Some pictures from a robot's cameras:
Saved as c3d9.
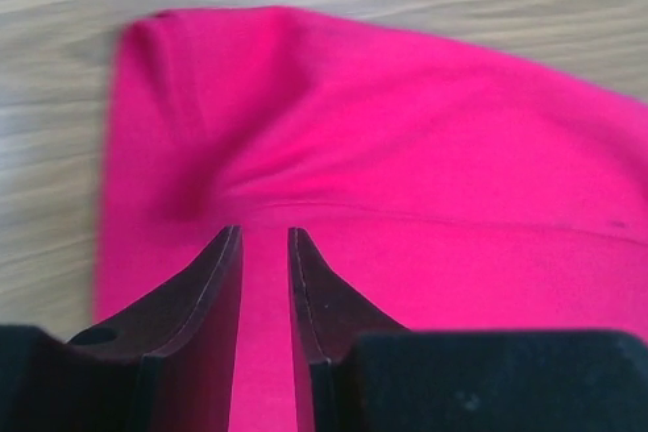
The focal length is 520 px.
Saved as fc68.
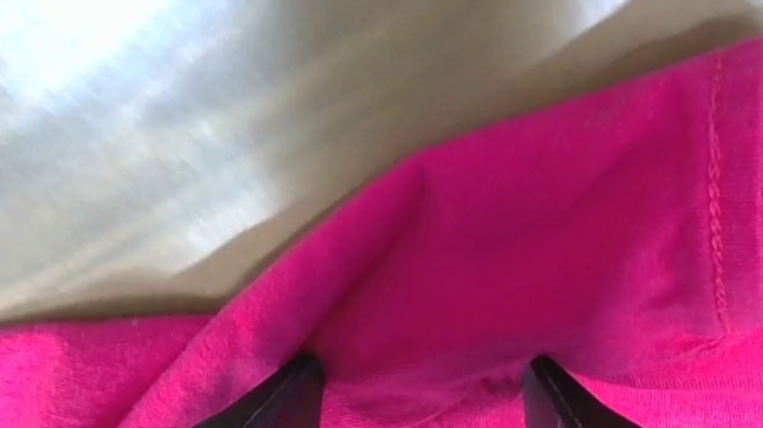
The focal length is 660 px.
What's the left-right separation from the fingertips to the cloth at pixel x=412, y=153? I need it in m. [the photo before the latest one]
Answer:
0.068 metres right
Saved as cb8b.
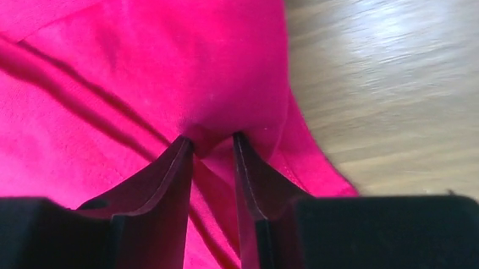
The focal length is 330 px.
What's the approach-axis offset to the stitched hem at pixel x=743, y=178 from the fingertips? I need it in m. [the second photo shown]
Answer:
Approx. 0.011 metres
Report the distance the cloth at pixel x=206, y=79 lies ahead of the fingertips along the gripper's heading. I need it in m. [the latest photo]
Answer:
Approx. 0.010 metres
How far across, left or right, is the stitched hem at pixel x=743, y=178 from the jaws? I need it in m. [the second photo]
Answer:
0.061 metres right
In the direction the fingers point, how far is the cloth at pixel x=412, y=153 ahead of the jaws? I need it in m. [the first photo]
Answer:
Approx. 0.086 metres
